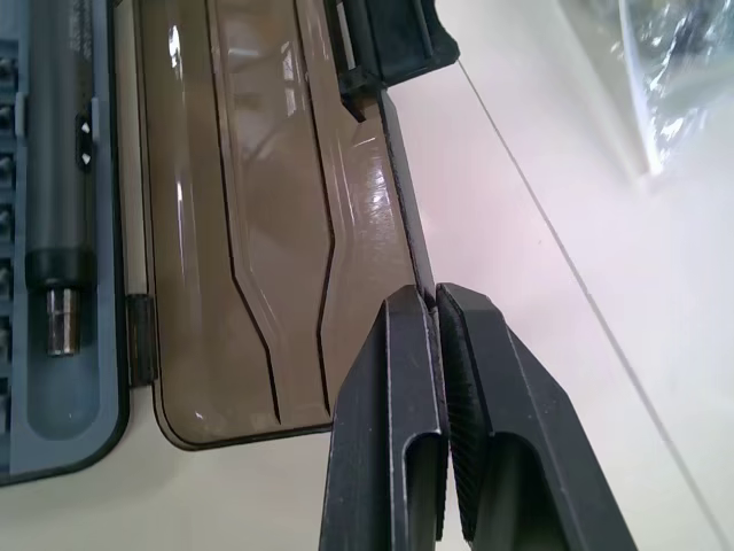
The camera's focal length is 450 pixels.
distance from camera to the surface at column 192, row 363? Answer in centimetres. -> About 13.3 cm
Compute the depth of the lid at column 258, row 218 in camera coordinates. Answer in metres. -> About 0.134 m
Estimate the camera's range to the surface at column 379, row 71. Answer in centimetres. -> About 11.2 cm
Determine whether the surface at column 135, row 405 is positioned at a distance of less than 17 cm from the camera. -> Yep
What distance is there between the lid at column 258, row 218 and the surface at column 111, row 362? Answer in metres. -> About 0.060 m
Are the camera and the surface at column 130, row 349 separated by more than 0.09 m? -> Yep
